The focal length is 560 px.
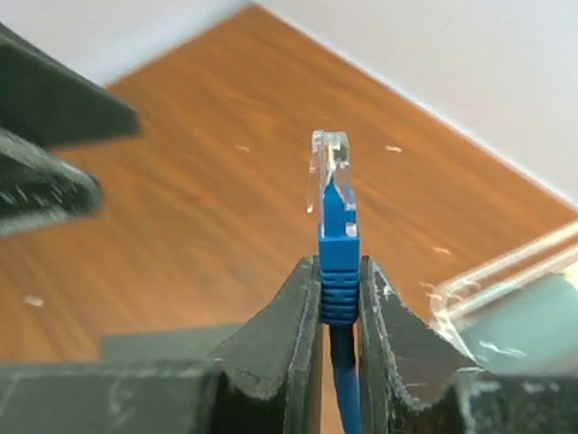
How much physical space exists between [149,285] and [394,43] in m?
0.408

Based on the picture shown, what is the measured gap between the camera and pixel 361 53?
74.4cm

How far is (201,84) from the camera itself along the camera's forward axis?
2.471 ft

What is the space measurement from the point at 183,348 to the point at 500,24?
1.457 feet

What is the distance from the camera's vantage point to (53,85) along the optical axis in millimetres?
250

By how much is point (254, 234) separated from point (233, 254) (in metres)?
0.032

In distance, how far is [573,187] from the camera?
601mm

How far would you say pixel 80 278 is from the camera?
1.945 ft

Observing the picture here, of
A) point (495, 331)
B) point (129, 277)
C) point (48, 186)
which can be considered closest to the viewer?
point (48, 186)

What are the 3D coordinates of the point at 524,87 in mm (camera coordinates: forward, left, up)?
(572, -253, 139)

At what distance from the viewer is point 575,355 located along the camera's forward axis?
42.4cm

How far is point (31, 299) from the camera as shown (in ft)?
1.911

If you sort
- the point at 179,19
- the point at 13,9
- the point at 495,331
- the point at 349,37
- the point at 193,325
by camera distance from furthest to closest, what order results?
the point at 179,19
the point at 349,37
the point at 13,9
the point at 193,325
the point at 495,331

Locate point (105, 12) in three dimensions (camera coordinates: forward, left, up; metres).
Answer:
(0.737, 0.236, 0.265)

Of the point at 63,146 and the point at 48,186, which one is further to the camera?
the point at 63,146

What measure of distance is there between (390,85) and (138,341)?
44.4 cm

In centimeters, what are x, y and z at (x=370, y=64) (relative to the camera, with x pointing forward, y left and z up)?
(74.5, -11.1, 20.7)

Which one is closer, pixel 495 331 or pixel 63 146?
pixel 63 146

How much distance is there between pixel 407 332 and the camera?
9.2cm

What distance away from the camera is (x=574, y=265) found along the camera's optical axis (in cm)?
49.6

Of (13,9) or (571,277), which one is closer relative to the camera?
(571,277)

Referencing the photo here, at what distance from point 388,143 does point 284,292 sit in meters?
0.585

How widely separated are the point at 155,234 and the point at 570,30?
0.468 m
